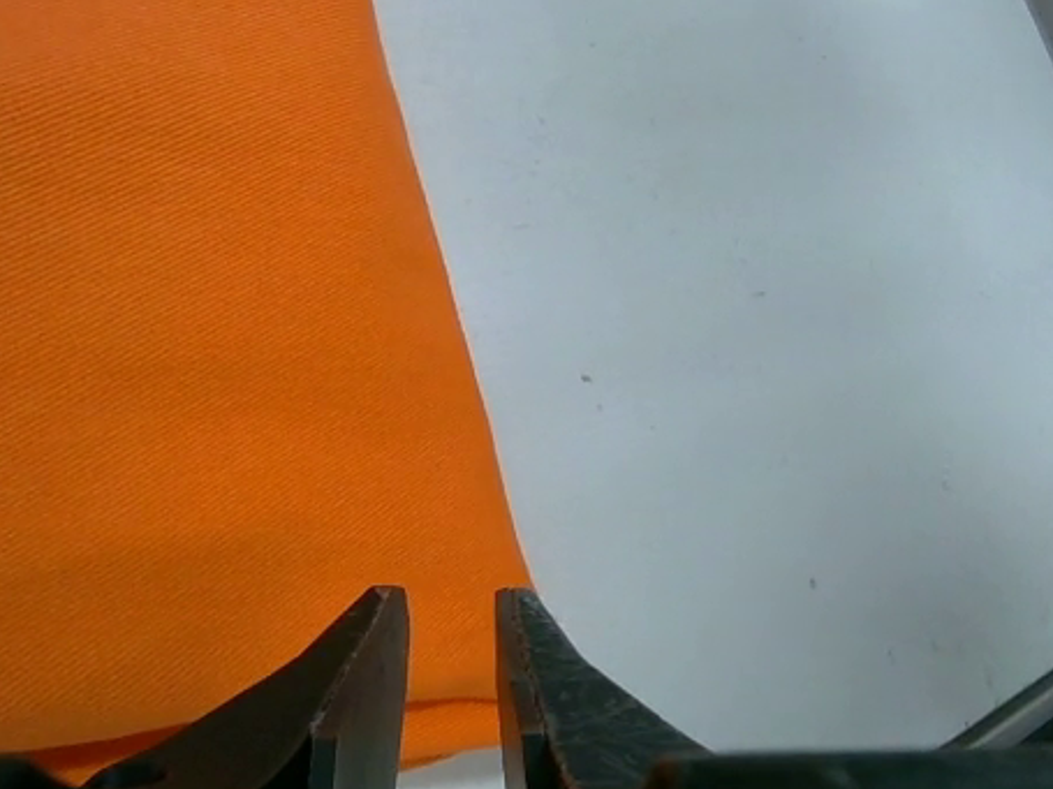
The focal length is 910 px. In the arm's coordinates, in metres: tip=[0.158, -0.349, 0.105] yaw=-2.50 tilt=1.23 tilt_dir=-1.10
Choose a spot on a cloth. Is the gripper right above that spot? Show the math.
Cloth: at (107, 392)
Where the gripper would land: (299, 670)
Offset right in the image ≈ -0.054 m
Offset up in the image ≈ 0.054 m
Image right, in the arm's axes = (cos(yaw), sin(yaw)) = (cos(-2.50), sin(-2.50)) = (-0.801, -0.598)
Image up, in the arm's axes = (-sin(yaw), cos(yaw)) = (0.598, -0.801)
Move = offset right * image right + offset up * image up = -0.054 * (-0.801, -0.598) + 0.054 * (0.598, -0.801) = (0.076, -0.011) m
New position = tip + move = (0.158, -0.349) + (0.076, -0.011) = (0.234, -0.360) m
Length of the move = sqrt(0.076^2 + (-0.011)^2) = 0.077 m
Lined up (within 0.02 m)? 0.077 >= 0.02, so no
